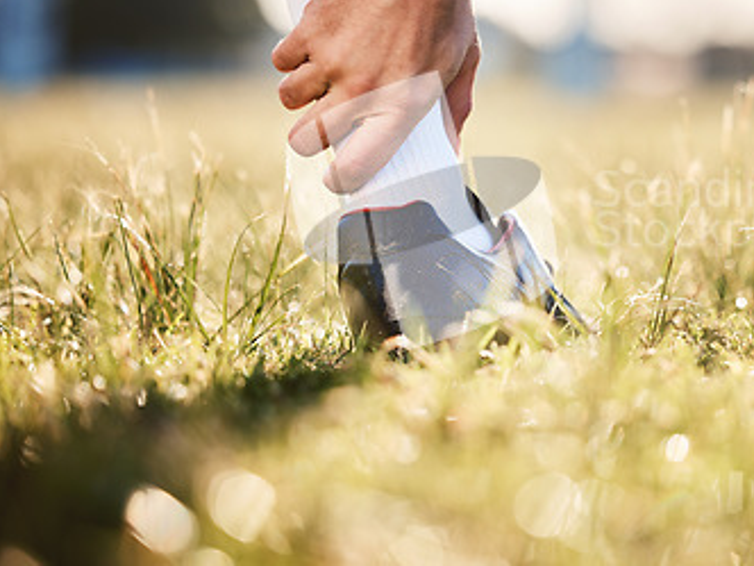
What width must the gripper clear to close on the dark shoe in cm? Number only. Answer: 9.0
How far off is the dark shoe from whoever took this picture in cm? Number only. Answer: 98.2
